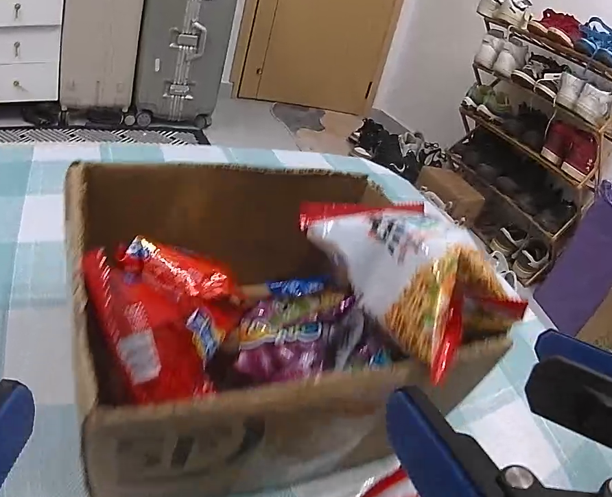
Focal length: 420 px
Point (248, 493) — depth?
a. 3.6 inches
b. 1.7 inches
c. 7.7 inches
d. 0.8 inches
c.
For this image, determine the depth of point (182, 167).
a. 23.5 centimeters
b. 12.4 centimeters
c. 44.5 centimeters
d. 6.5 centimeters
a.
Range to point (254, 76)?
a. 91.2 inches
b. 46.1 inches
a.
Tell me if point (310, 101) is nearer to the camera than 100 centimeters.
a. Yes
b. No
b.
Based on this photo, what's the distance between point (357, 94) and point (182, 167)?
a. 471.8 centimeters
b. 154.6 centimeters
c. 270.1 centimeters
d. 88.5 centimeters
c.
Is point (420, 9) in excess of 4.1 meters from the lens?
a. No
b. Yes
a.
